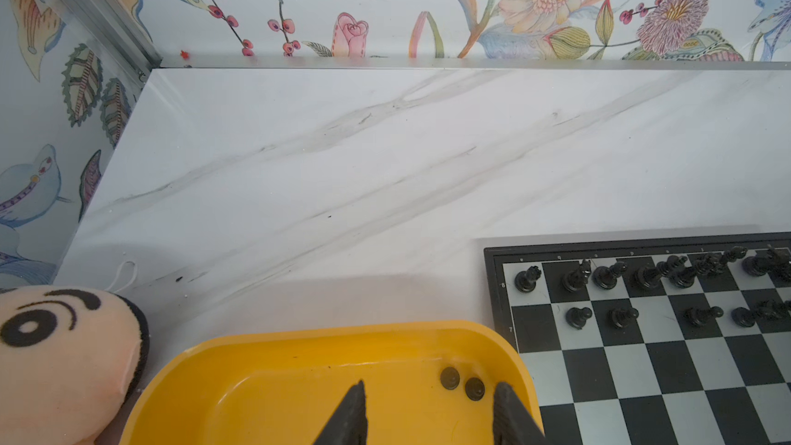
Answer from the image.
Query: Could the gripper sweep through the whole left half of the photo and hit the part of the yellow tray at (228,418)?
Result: yes
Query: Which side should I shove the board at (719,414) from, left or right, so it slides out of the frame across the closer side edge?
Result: left
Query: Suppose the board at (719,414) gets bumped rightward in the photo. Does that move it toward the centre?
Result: no
